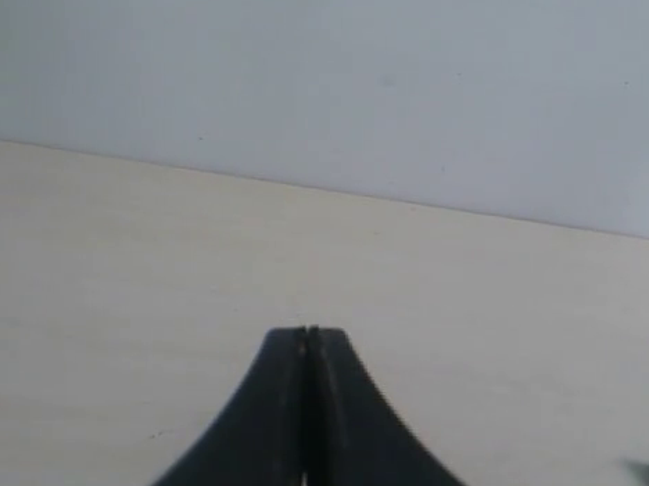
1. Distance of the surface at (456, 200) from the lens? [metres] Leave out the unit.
0.746
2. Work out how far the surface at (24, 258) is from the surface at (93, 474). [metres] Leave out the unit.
0.217
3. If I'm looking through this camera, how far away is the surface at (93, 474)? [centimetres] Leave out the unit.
35.1
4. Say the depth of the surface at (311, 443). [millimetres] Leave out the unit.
96
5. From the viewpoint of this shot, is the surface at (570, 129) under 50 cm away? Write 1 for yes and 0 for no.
0
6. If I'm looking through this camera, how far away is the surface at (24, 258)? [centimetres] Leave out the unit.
50.7
